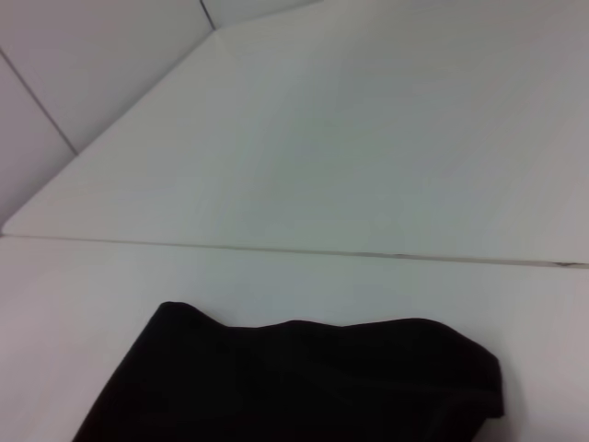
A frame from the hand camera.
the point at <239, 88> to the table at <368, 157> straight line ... 0.35 m
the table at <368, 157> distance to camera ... 0.54 m
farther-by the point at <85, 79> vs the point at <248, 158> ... 0.27 m
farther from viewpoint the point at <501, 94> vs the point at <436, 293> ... the point at <501, 94>
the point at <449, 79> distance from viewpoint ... 0.60 m
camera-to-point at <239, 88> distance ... 0.82 m
